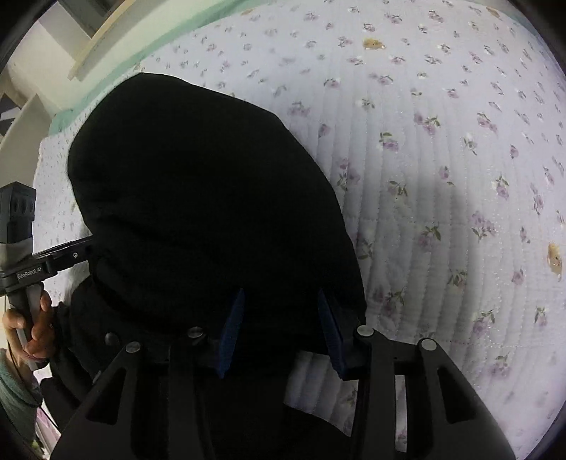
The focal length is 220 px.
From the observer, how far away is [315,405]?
4.43 inches

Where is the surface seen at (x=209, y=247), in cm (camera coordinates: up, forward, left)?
(-0.6, 10.3, 3.5)

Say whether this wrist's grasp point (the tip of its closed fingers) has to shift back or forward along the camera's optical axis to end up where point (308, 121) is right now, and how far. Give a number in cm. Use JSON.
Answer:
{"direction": "forward", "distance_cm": 3.0}

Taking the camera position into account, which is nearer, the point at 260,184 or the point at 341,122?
the point at 260,184

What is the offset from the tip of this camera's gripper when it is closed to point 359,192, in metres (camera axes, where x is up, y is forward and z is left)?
(0.065, 0.005, -0.051)

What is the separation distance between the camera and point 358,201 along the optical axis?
0.134m

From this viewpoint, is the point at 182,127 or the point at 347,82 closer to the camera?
the point at 182,127

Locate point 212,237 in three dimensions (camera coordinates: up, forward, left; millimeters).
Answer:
(-1, 103, 33)

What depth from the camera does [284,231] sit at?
0.104 metres

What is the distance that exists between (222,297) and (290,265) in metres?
0.038

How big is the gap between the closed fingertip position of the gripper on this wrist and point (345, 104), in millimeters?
156

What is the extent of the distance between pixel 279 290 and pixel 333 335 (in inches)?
1.47

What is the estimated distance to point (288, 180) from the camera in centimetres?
10.5

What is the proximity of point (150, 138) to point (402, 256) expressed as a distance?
0.156m

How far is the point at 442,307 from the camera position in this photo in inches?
3.86

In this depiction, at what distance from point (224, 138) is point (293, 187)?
0.043 metres

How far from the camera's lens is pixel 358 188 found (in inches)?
5.32

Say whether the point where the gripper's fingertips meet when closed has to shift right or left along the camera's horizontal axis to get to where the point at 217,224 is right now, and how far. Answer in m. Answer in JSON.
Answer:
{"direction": "left", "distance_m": 0.032}

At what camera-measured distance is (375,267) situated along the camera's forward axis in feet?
0.400

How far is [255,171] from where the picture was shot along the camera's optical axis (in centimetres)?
10.2

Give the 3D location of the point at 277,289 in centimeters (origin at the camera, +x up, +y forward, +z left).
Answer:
(-2.6, 10.6, 0.1)

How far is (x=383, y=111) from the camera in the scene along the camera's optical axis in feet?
0.446

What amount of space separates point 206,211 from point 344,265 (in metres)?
0.072

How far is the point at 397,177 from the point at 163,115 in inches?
5.72
